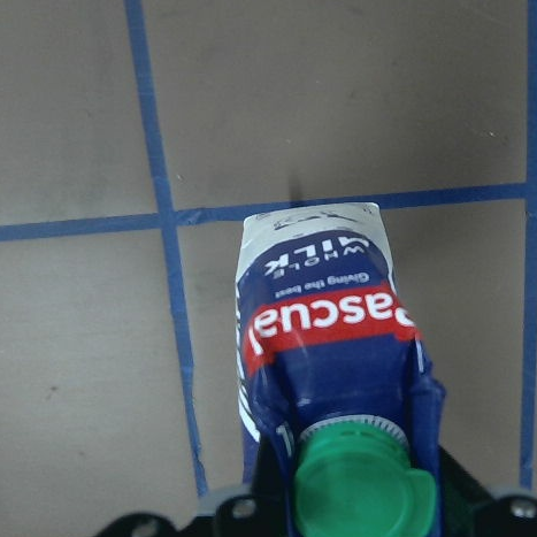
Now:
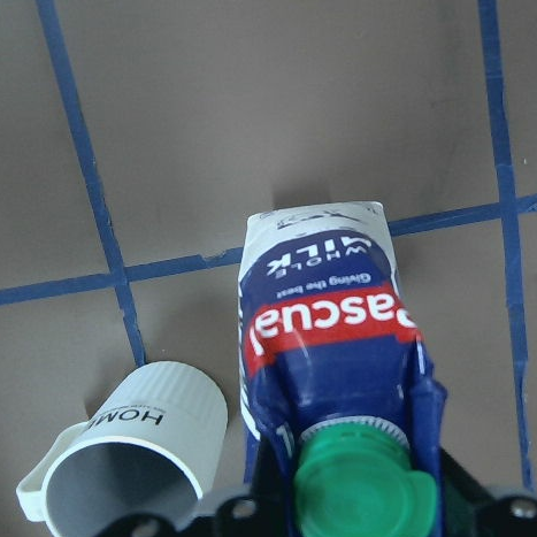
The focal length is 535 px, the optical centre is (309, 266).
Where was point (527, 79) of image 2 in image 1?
[178, 101]
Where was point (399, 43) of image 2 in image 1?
[55, 53]
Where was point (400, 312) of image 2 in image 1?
moved
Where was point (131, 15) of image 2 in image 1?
out of view
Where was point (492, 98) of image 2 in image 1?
[146, 114]
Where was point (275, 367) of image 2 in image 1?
moved
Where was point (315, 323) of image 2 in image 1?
moved
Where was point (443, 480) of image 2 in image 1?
on the gripper
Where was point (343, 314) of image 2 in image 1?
moved
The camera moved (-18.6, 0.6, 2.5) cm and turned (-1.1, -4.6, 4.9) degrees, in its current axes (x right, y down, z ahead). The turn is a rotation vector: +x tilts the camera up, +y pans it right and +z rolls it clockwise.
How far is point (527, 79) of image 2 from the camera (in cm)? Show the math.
Same point in image 1: (178, 101)
Lens distortion: small
Without the rotation = (178, 101) rotated by (1.1, 4.6, -4.9) degrees = (208, 103)
Disparity in x = 208 - 527 = -319 px
Pixels from centre = 208 - 309 = -101 px
Depth = (focal length * move right - pixels from centre * move ahead) / disparity = (535 * (-18.6) - (-101) * 2.5) / (-319) = (-9951 - (-252.5)) / (-319) = -9698.5 / (-319) = 30.4 cm
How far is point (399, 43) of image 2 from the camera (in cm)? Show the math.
Same point in image 1: (55, 53)
Lens distortion: small
Without the rotation = (55, 53) rotated by (1.1, 4.6, -4.9) degrees = (87, 69)
Disparity in x = 87 - 399 = -312 px
Pixels from centre = 87 - 309 = -222 px
Depth = (focal length * move right - pixels from centre * move ahead) / disparity = (535 * (-18.6) - (-222) * 2.5) / (-312) = (-9951 - (-555)) / (-312) = -9396 / (-312) = 30.1 cm
